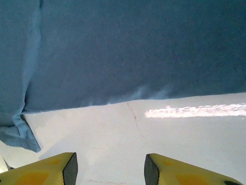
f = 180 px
[request] Measure how far the t-shirt seen at (123, 43) sits above or below the gripper's centerline in the wrist view.
A: 0.046 meters up
B: 0.046 meters down
[reply] A
[request] Does the end effector need a leftward or rightward shift to align with the t-shirt seen at (123, 43)?
A: right
B: left
[reply] A
[request] Project the fingertip-to-t-shirt seen at (123, 43) vector onto the approach axis: how long is it?
A: 0.043 meters
B: 0.084 meters
[reply] B
